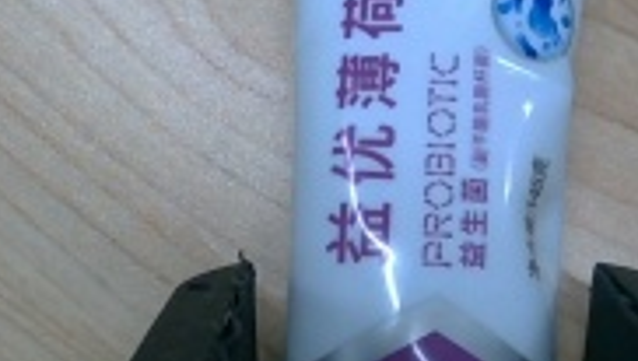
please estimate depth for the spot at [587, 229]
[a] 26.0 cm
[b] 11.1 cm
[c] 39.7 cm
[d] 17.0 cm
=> [b]
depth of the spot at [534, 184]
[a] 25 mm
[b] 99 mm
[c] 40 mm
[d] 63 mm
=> [b]
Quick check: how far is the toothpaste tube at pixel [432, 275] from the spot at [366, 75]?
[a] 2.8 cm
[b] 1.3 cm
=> [a]
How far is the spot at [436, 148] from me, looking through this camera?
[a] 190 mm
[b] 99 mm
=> [b]
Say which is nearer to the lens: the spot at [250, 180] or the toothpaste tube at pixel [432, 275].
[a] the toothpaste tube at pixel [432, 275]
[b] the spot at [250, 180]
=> [a]
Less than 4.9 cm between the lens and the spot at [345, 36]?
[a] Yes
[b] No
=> [b]
